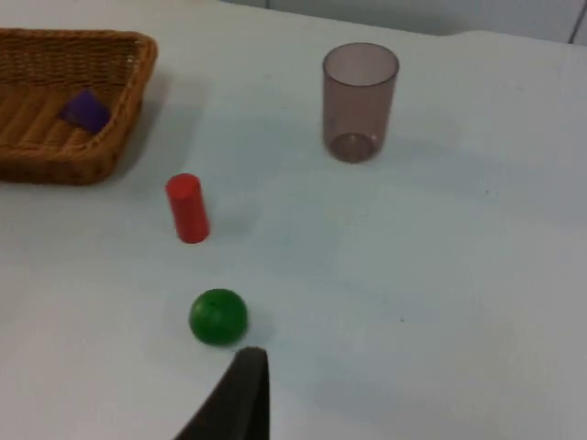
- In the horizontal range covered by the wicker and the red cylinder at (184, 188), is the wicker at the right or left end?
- left
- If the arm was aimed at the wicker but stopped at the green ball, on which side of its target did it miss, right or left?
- right
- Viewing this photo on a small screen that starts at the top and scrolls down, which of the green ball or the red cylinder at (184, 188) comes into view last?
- the green ball
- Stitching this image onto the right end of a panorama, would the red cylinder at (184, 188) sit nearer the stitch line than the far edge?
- yes
